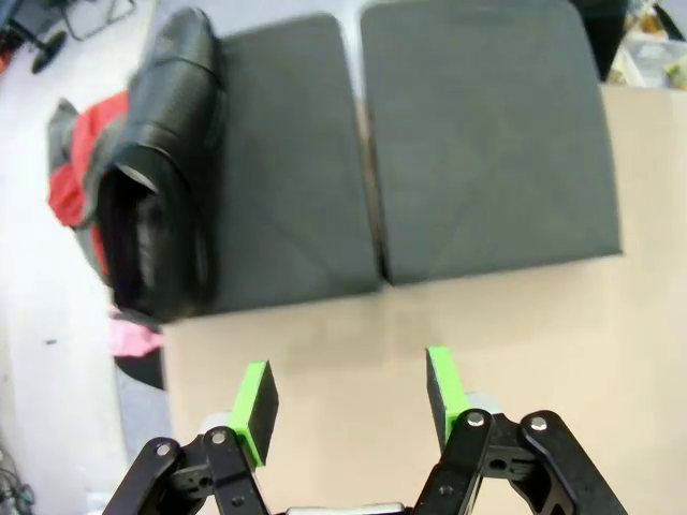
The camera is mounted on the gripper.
what depth is the spot at (25,303) at
1483mm from the camera.
depth of the spot at (593,85)
About 272mm from the camera.
Who is nearer to the camera, the spot at (86,314) or the spot at (653,102)?
The spot at (653,102) is nearer.
Which of these is closer to the viewer: the spot at (613,435) or the spot at (8,270)?
That's the spot at (613,435).
Depth to the spot at (381,199), please.
The camera is 305mm from the spot at (381,199).
Please give distance of the spot at (653,102) from the spot at (25,303).
Somewhere around 2339mm.
